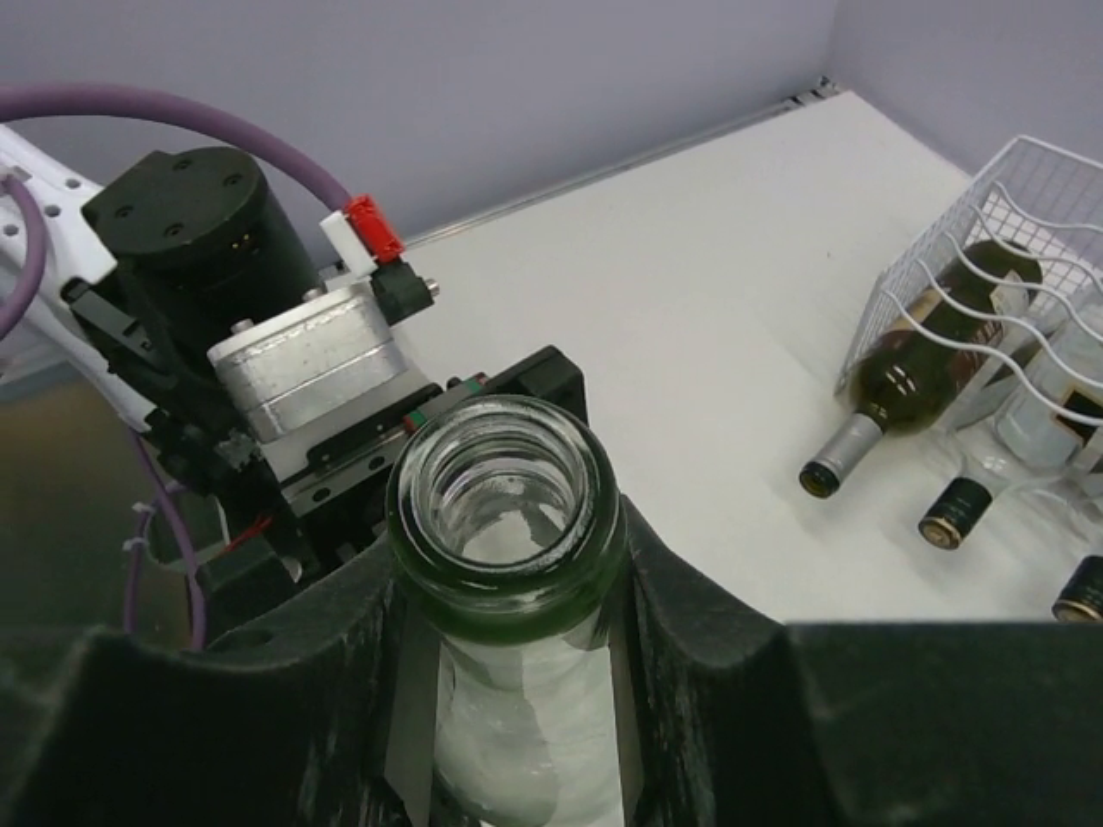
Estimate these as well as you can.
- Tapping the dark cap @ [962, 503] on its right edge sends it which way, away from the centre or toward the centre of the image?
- Toward the centre
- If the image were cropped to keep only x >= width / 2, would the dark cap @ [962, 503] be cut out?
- No
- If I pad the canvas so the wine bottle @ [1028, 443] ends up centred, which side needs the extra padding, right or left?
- Right
